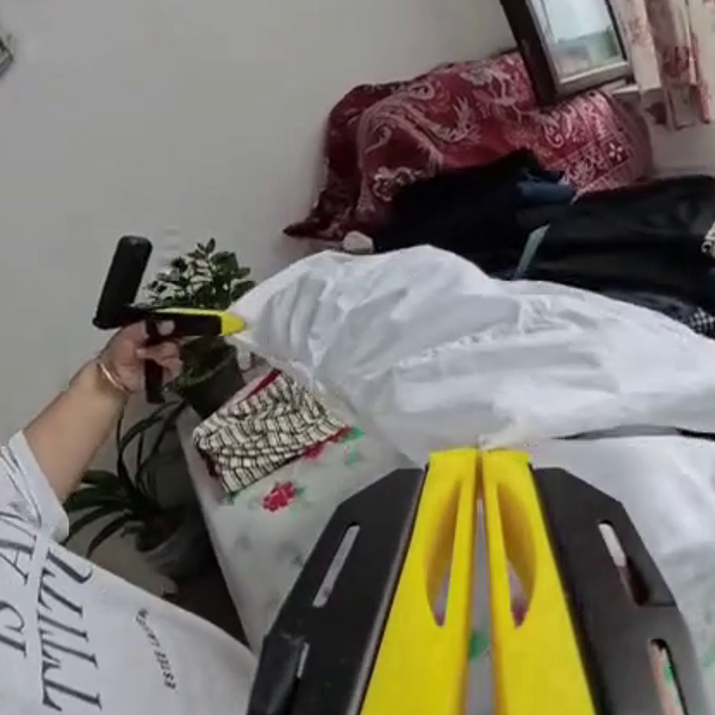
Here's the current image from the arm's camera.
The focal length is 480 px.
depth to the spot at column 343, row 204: 1.50 m.
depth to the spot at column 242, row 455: 0.92 m.
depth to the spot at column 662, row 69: 1.14 m.
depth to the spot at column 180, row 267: 1.16 m.
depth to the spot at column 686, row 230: 0.47 m.
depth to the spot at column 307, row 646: 0.07 m.
